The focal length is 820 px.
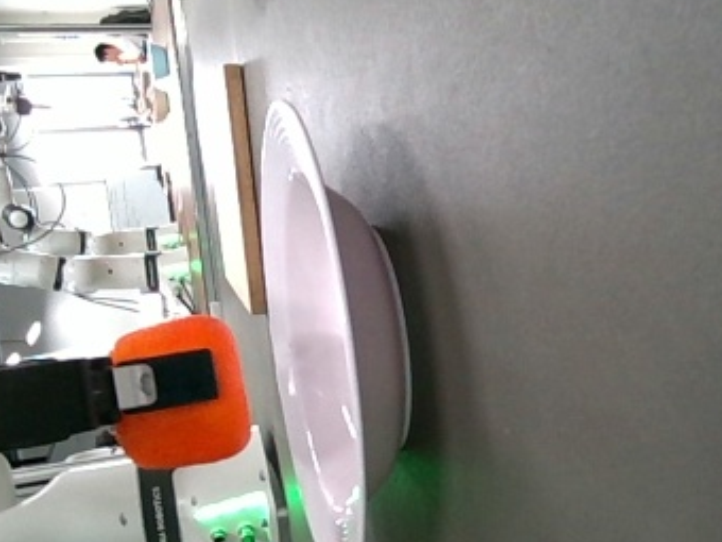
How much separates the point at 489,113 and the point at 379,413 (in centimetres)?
12.1

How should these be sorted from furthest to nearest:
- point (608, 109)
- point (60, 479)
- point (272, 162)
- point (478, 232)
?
point (60, 479) > point (272, 162) > point (478, 232) > point (608, 109)

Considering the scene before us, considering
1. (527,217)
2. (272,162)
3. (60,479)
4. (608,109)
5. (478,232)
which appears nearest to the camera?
(608,109)

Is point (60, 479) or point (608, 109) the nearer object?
point (608, 109)

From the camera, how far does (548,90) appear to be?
0.192m

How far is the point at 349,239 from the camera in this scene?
306mm

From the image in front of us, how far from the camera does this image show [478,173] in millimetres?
241

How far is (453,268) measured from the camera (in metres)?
0.270

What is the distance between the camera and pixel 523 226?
0.702 ft

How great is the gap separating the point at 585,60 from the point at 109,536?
851 mm

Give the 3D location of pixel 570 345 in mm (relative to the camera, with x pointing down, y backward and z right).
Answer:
(18, -193, 50)

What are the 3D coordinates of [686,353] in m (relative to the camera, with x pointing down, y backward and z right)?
(0.015, -0.147, 0.061)

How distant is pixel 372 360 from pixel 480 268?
0.064m

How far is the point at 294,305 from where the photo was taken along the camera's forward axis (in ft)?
1.458

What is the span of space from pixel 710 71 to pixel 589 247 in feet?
0.177

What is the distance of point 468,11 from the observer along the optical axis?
23.7 centimetres

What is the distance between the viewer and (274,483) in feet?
3.026

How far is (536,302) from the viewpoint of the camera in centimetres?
20.9

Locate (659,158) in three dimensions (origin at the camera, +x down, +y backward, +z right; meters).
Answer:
(-0.021, -0.151, 0.056)

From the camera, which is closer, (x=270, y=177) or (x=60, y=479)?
(x=270, y=177)

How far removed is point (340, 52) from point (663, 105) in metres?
0.267

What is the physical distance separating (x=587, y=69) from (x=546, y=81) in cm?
1.9

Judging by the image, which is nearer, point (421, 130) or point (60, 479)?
point (421, 130)
